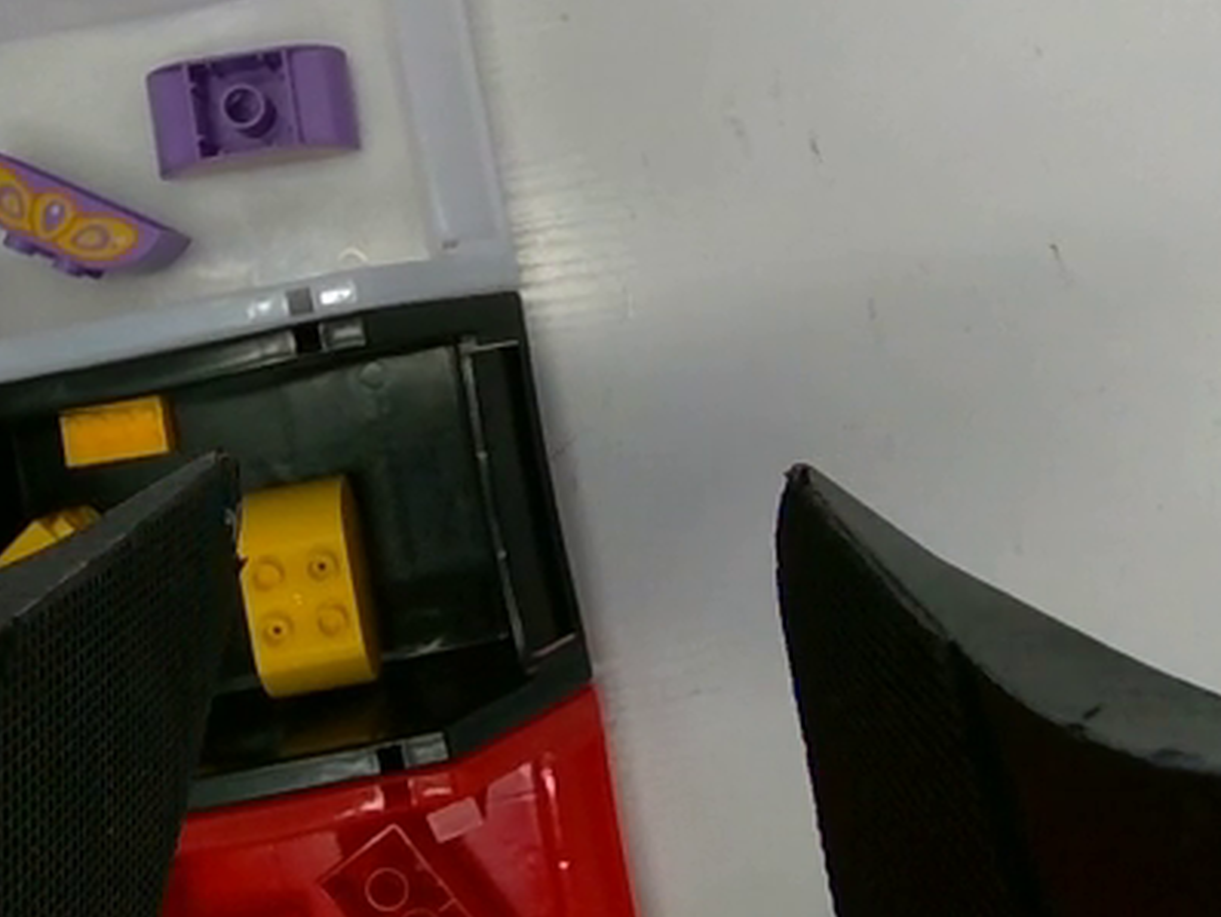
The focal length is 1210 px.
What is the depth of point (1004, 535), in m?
0.393
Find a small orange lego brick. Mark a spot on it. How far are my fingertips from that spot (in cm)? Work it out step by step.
Where the fingertips would meet: pixel (503, 484), depth ~ 14.9 cm
Small orange lego brick: pixel (130, 427), depth ~ 37.7 cm
Forward = object depth - fingertip depth = 37.7 - 14.9 = 22.8 cm
Right of the fingertips ~ -12.6 cm
Down from the fingertips ~ 0.9 cm
Distance = sqrt(forward**2 + right**2 + down**2) = sqrt(22.8**2 + (-12.6)**2 + 0.9**2) = 26.1 cm
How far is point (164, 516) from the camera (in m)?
0.123
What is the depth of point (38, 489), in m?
0.383
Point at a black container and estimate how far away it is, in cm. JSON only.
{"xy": [409, 403], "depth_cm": 38.8}
